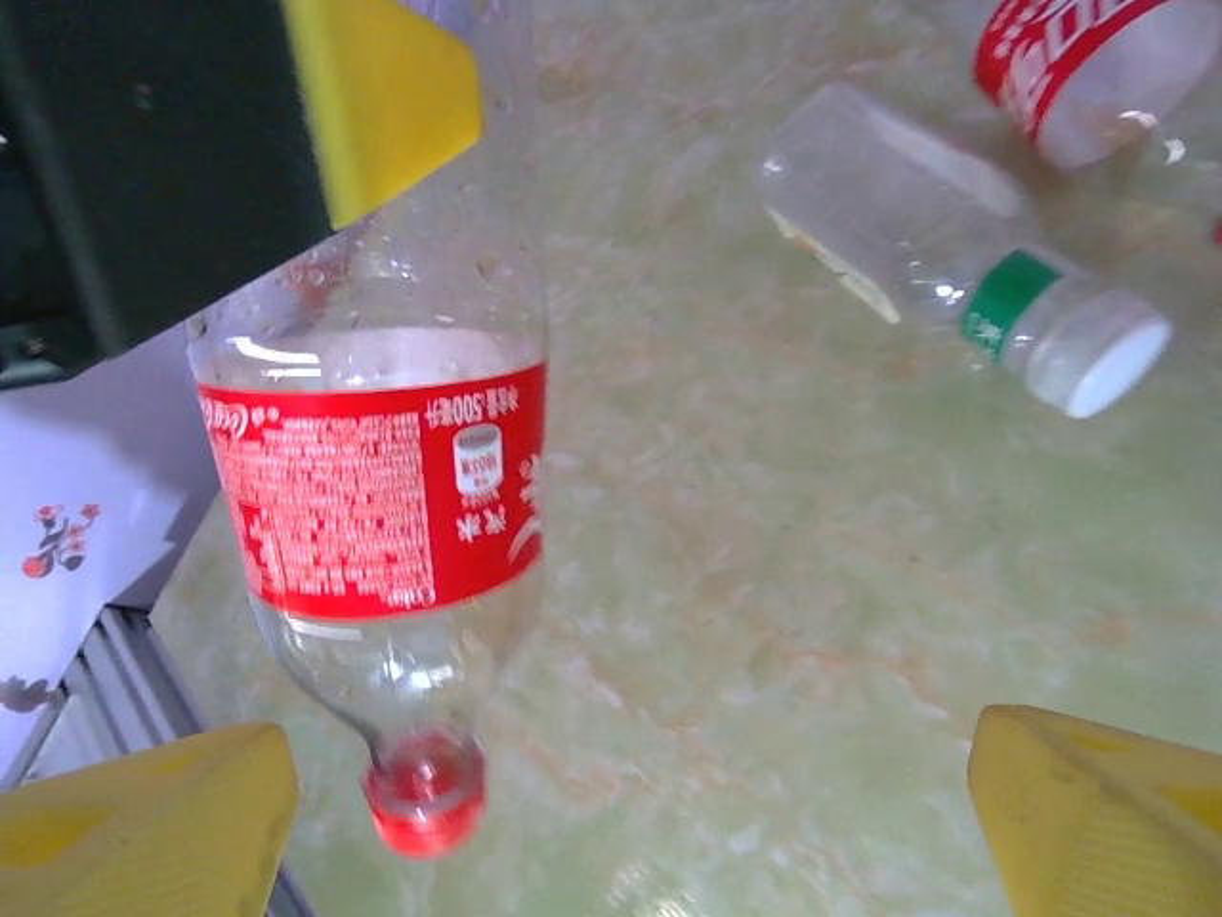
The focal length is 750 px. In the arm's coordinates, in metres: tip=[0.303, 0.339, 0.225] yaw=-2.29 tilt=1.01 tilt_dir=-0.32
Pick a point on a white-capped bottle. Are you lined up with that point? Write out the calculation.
White-capped bottle: pixel (938, 239)
Going straight down, the gripper lands at: (953, 789)
Offset right in the picture ≈ 0.041 m (as if seen from straight overhead; perspective puts the point's pixel left of the landing spot)
Offset up in the picture ≈ 0.176 m
Picture right, in the arm's axes = (cos(yaw), sin(yaw)) = (cos(-2.29), sin(-2.29)) = (-0.659, -0.752)
Picture up, in the arm's axes = (-sin(yaw), cos(yaw)) = (0.752, -0.659)
Move = offset right × picture right + offset up × picture up = 0.041 × (-0.659, -0.752) + 0.176 × (0.752, -0.659) = (0.105, -0.147) m
Goal = tip + move = (0.303, 0.339) + (0.105, -0.147) = (0.408, 0.192) m
Length of the move = √(0.105² + (-0.147)²) = 0.181 m
Lined up (within 0.02 m)? 0.181 ≥ 0.02, so no
